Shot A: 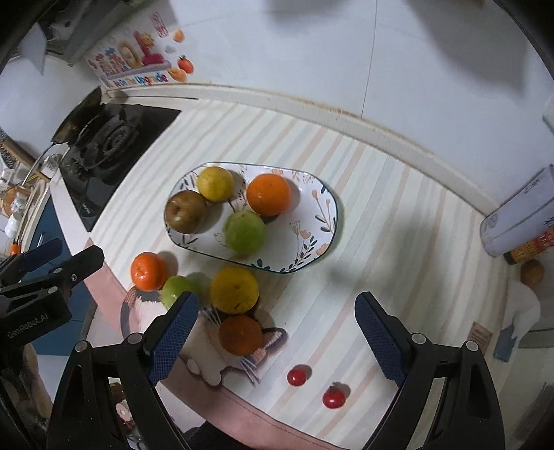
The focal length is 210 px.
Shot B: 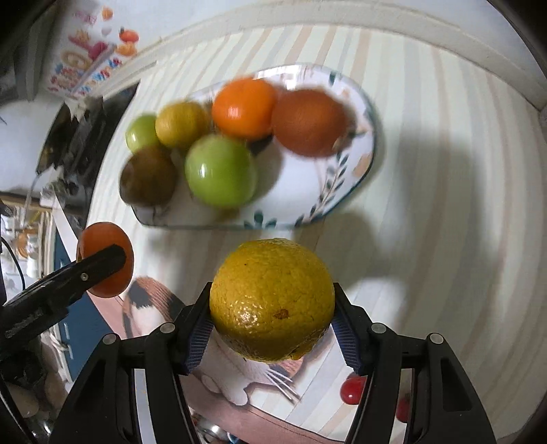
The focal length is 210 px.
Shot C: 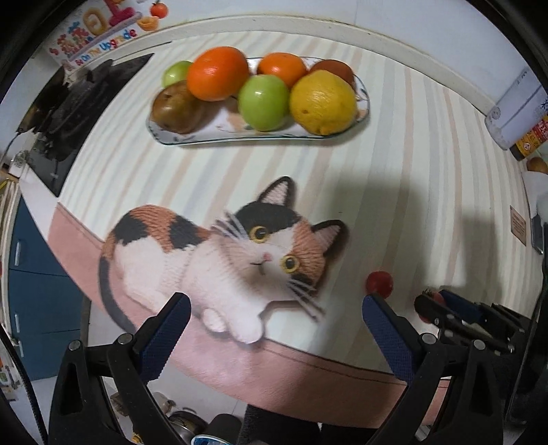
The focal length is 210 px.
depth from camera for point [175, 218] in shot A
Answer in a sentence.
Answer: That's 277 mm.
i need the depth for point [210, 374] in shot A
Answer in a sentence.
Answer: It's about 255 mm away.
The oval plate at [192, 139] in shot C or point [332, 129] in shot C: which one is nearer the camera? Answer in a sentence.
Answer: Point [332, 129] in shot C is closer.
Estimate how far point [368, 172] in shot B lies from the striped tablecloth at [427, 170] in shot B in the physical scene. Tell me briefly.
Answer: Best guess: 50 mm.
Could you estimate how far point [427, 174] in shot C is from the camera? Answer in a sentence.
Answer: That's 193 mm.
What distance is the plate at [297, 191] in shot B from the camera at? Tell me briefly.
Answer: Close to 153 mm.
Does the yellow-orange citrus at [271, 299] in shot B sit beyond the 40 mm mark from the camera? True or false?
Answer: True
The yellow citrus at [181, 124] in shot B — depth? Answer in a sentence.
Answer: The depth is 150 mm.
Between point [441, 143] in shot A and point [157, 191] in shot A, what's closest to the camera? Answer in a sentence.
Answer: I'd say point [441, 143] in shot A.
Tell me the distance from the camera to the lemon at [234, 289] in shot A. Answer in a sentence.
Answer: The camera is 240 mm from the lemon at [234, 289] in shot A.
